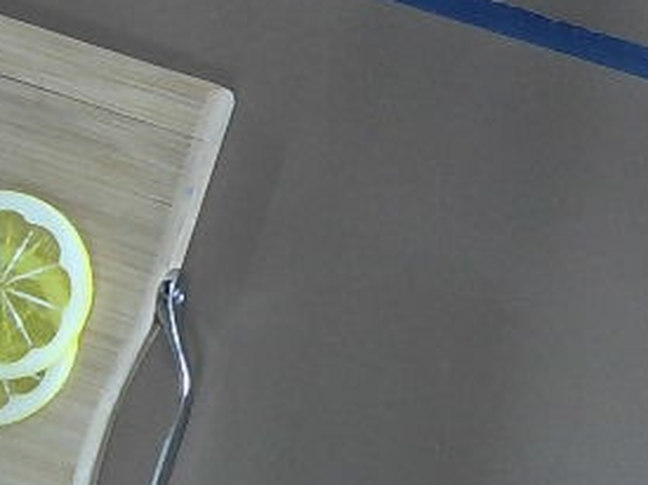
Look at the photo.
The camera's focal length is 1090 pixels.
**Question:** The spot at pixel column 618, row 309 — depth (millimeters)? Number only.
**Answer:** 343

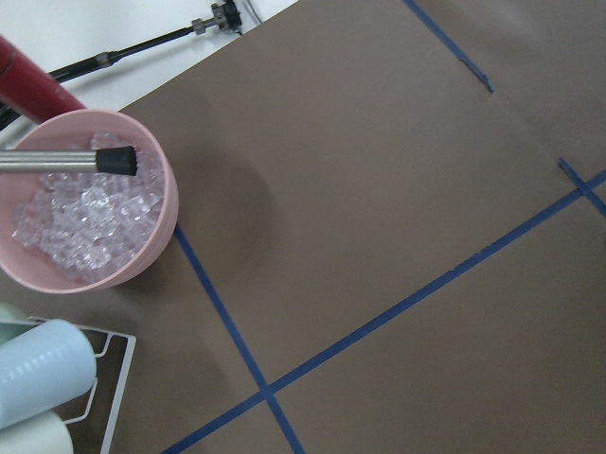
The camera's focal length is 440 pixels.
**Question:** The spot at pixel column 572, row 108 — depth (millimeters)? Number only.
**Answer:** 493

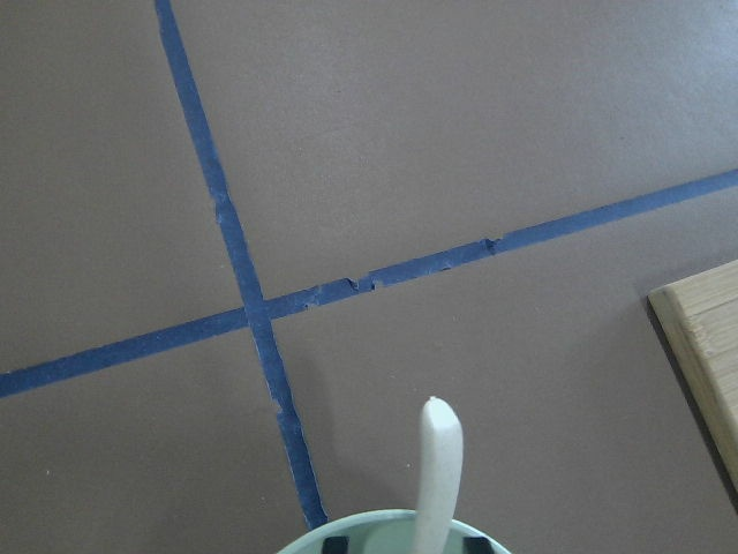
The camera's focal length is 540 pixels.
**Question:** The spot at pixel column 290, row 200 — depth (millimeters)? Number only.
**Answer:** 273

